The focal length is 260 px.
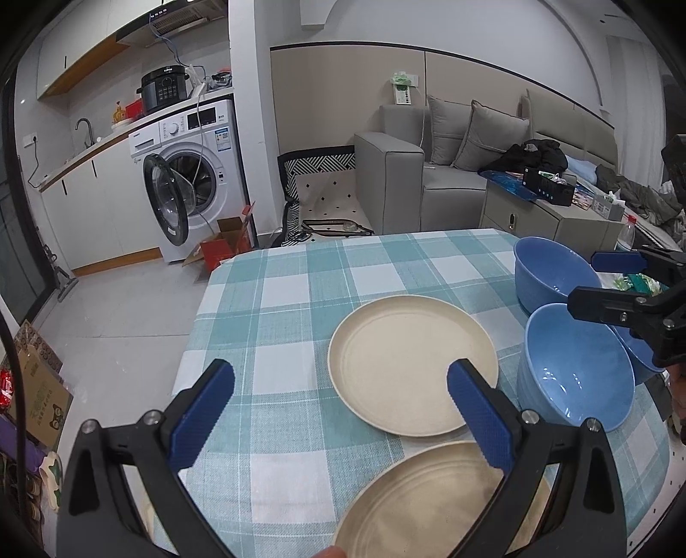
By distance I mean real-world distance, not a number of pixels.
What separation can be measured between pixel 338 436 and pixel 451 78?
2137 mm

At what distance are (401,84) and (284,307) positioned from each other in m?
1.717

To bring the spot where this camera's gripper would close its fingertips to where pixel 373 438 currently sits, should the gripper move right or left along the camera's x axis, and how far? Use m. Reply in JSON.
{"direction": "right", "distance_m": 0.032}

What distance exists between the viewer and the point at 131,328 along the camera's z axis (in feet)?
3.189

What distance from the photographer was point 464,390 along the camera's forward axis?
0.308 ft

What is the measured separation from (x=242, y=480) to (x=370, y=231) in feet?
4.641

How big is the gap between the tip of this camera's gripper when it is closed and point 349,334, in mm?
194

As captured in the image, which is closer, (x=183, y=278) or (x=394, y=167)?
(x=394, y=167)

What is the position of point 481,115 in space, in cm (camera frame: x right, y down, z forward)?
(77.6, -93.5, 107.2)

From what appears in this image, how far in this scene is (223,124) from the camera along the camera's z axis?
0.977 meters

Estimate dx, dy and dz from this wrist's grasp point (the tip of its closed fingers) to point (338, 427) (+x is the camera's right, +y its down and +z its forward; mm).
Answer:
(-2, 109, 110)

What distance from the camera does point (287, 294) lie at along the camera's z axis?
1.354ft

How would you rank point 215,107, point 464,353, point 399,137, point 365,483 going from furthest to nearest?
point 399,137 → point 215,107 → point 464,353 → point 365,483

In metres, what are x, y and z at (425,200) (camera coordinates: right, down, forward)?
(0.395, -0.393, 1.132)

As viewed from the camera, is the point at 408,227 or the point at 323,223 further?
the point at 323,223

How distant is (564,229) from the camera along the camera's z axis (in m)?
0.570

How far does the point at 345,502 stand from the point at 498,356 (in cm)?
25.2

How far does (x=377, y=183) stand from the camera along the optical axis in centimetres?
120.2

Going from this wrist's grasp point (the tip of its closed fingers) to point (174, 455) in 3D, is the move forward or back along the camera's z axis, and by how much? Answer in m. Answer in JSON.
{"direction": "back", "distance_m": 0.076}

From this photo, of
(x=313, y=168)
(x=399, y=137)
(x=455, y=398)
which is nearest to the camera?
(x=455, y=398)

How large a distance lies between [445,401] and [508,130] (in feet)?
5.282

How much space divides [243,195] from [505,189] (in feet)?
3.949

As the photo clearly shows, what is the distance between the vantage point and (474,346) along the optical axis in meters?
0.295

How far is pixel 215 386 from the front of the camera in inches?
3.60

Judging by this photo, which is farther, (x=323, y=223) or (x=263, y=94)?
(x=323, y=223)

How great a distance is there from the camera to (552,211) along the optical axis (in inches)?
23.26

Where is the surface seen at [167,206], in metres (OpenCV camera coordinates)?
(-0.914, -0.416, 1.123)
